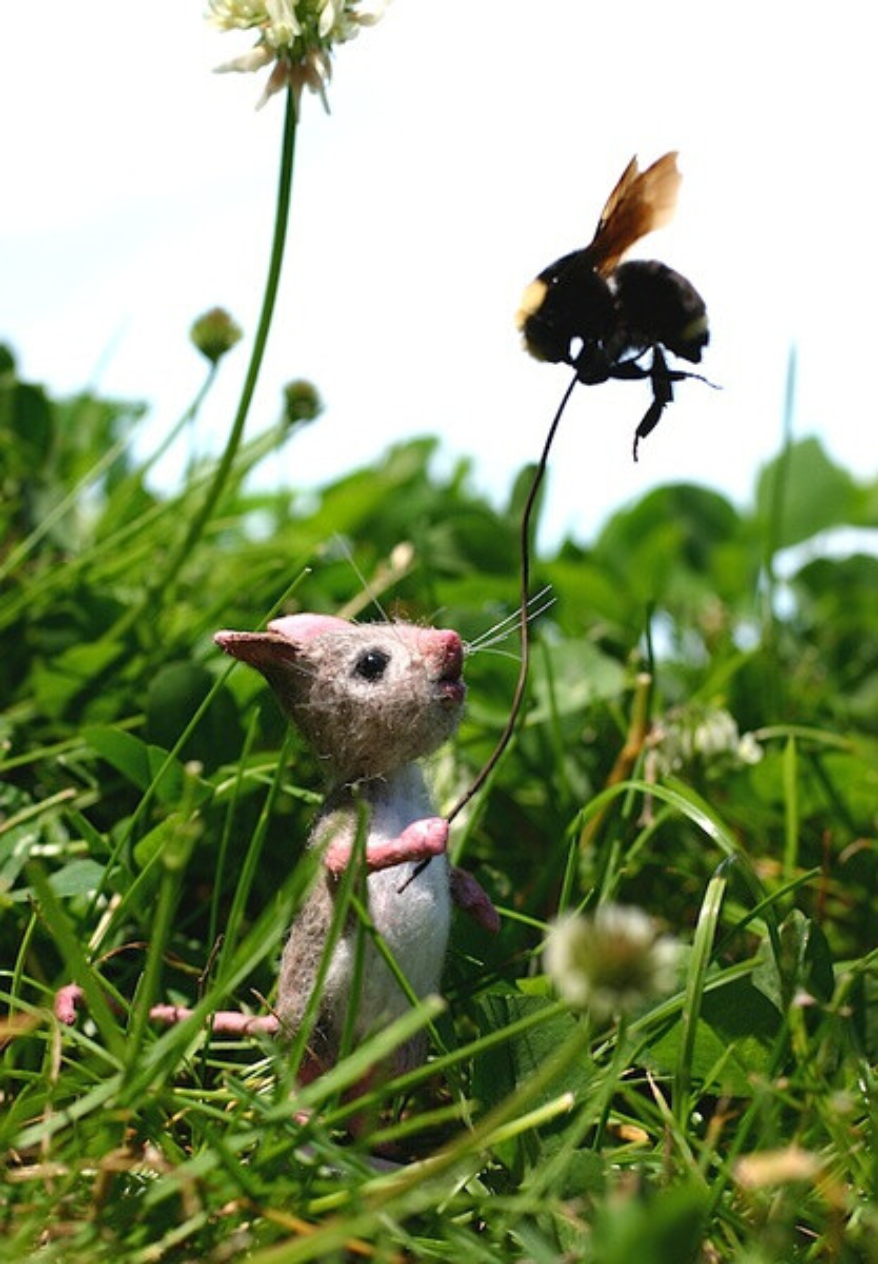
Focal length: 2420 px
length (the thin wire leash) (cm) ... 5.6
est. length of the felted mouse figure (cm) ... 4.5
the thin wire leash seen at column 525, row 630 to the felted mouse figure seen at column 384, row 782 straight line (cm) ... 2.1
